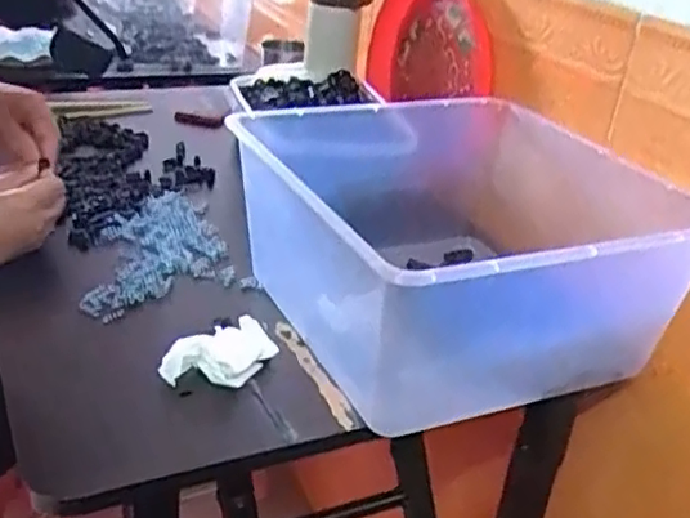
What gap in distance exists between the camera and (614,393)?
2.421 feet

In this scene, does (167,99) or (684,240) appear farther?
(167,99)

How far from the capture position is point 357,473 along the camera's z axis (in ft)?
2.232

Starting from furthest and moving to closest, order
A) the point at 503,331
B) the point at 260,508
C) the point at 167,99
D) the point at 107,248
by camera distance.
1. the point at 167,99
2. the point at 107,248
3. the point at 260,508
4. the point at 503,331

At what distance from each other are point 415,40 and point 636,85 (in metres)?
0.317

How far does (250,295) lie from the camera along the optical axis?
699 millimetres

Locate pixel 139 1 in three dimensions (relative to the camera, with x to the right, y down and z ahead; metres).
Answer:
(-0.338, -0.423, 1.311)

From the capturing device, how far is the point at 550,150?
780 millimetres

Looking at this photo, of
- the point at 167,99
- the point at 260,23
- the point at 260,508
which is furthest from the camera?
the point at 260,23

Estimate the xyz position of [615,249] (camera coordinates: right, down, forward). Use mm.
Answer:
(174, -6, 525)

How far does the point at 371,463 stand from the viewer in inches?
26.98

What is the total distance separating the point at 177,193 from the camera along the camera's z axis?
0.810 metres

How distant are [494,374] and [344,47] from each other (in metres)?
0.542

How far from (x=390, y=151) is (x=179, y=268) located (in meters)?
0.234

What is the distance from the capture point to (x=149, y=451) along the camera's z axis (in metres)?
0.595

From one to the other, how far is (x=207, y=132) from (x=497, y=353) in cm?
58.1

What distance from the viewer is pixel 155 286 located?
66.6 centimetres

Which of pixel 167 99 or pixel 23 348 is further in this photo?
pixel 167 99

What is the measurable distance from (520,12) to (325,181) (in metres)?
0.237

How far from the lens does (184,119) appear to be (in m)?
1.007

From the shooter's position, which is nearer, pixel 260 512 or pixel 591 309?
pixel 591 309

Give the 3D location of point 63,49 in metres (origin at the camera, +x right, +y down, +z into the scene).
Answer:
(-0.227, -0.169, 0.640)

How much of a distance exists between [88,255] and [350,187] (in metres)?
0.263
